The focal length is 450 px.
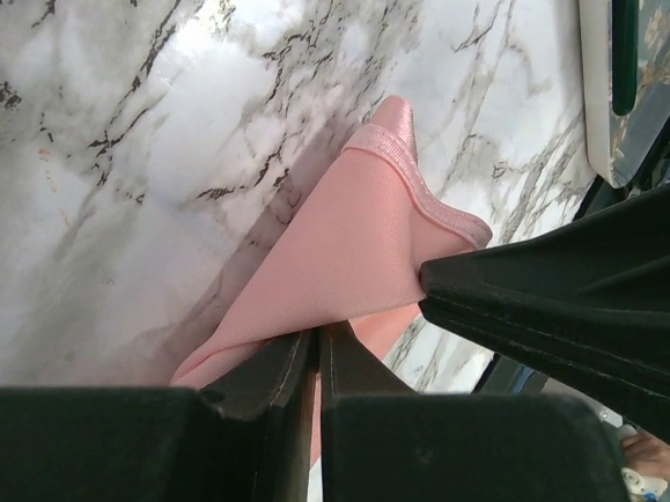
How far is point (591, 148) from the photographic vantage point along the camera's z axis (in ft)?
0.937

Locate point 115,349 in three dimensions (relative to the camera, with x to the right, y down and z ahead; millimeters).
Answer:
(-56, 25, 116)

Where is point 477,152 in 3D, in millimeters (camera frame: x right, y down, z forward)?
(64, -45, 204)

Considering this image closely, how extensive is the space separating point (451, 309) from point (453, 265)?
0.037ft

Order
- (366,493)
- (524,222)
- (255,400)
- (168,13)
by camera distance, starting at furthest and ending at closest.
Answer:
(524,222) > (168,13) > (255,400) > (366,493)

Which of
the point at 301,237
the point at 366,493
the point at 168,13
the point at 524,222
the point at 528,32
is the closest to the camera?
the point at 366,493

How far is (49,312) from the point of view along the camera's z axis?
10.2 cm

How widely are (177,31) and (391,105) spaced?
0.057 m

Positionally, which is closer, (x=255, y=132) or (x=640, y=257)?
(x=640, y=257)

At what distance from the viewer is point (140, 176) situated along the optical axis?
0.106m

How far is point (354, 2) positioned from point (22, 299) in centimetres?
11.5

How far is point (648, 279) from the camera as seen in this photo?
0.088 meters

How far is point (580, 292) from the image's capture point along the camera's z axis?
9.1 centimetres

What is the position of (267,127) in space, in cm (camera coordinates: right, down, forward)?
(-1.8, -3.4, 12.5)

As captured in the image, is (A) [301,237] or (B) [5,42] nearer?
(B) [5,42]

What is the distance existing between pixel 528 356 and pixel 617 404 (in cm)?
1.8

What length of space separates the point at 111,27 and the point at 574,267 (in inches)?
4.35

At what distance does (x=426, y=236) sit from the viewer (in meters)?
0.120

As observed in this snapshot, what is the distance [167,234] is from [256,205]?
0.089 ft

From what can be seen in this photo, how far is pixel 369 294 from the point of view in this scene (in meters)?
0.108

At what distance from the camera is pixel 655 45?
0.302 m

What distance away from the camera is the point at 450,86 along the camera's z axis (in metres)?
0.174
